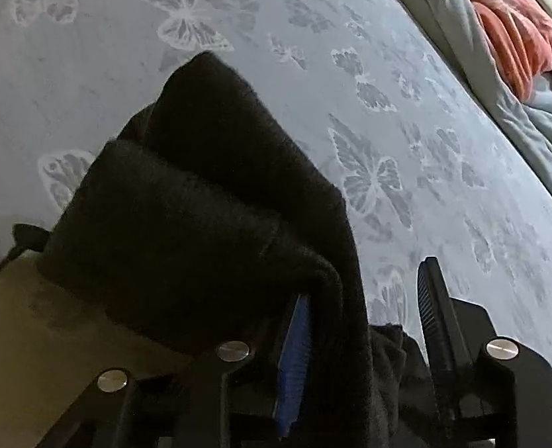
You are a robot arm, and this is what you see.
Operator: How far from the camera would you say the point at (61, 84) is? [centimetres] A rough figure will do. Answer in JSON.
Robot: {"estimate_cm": 25}
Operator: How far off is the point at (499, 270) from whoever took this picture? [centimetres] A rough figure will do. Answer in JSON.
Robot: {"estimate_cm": 54}
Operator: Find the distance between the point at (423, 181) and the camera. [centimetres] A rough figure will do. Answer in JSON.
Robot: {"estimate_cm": 52}
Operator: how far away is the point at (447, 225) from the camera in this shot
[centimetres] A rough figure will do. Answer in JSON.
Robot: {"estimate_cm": 51}
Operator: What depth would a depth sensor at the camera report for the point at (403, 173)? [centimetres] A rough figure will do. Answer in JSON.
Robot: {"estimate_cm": 50}
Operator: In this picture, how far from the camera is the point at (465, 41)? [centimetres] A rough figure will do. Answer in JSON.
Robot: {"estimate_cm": 101}
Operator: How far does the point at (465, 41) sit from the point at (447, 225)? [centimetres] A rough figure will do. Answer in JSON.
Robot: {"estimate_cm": 80}
